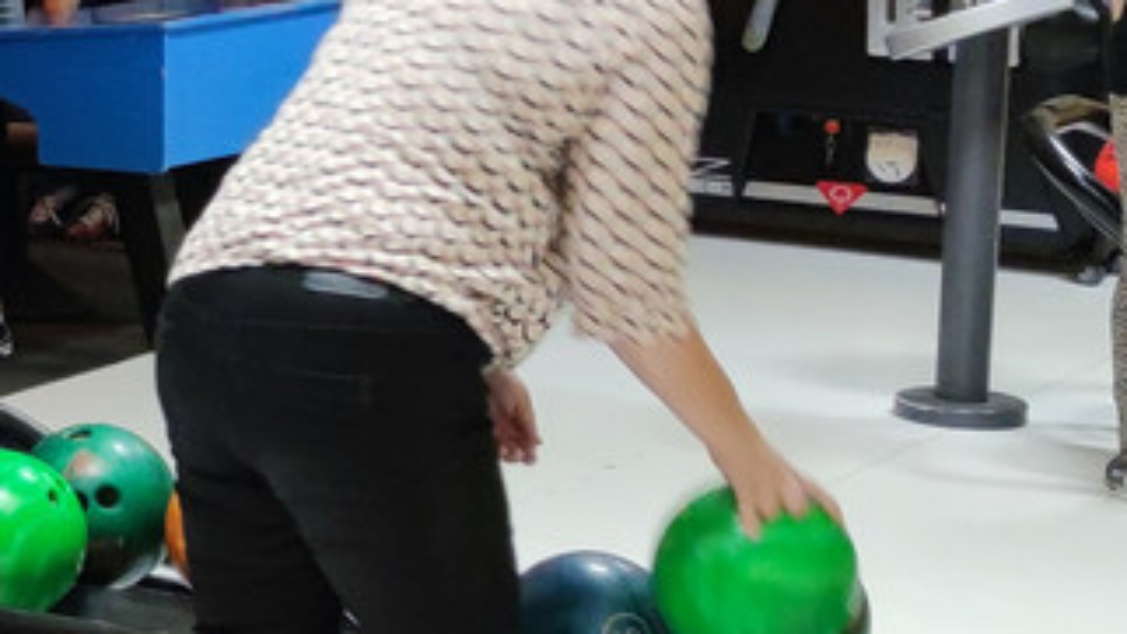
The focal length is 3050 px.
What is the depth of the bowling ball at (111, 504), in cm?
354.1
